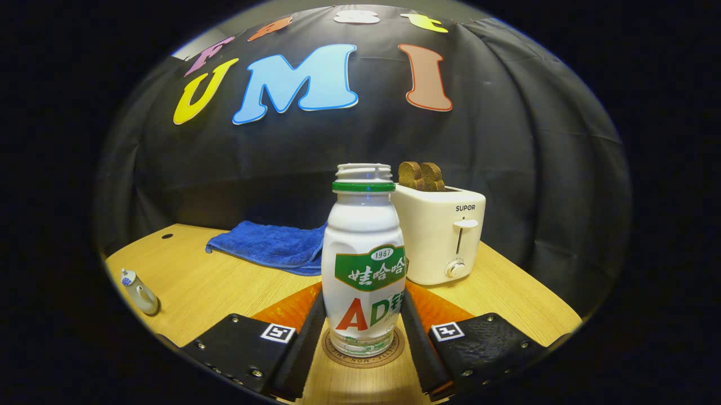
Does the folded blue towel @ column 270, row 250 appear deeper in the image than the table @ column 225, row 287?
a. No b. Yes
b.
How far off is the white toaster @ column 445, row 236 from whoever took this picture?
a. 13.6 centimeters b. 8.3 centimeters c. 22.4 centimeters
c.
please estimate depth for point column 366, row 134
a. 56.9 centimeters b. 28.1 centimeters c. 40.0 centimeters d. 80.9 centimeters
c.
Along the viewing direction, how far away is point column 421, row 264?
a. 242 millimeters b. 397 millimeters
a.
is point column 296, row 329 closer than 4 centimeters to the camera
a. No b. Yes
a.
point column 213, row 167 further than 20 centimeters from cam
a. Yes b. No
a.
